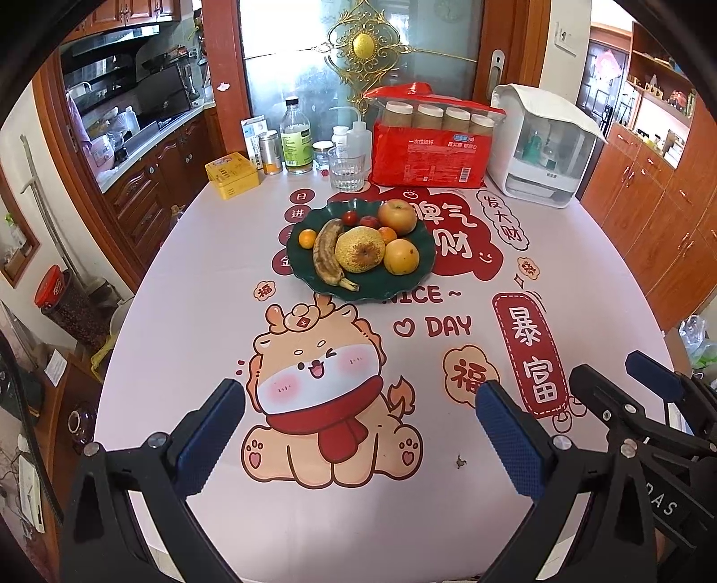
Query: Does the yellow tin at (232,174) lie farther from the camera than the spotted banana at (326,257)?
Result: yes
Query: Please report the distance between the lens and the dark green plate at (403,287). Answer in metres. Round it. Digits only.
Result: 0.39
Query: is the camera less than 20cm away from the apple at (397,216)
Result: no
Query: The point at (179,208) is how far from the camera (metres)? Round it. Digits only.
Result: 1.35
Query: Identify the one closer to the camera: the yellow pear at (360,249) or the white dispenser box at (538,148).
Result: yellow pear
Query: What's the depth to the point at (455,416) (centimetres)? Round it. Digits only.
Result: 30
